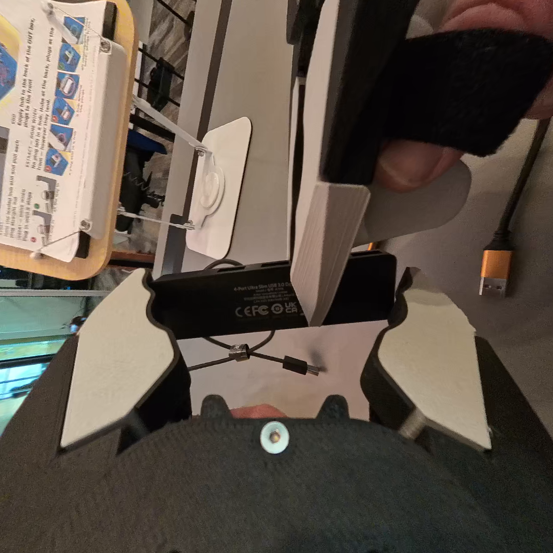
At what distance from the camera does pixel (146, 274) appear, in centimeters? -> 10.7
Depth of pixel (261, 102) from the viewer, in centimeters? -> 33.8
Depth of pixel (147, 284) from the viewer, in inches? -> 4.0
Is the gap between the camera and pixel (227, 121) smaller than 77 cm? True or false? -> true
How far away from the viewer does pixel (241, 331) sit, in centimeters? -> 11.2
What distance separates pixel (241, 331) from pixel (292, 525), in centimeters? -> 7.8
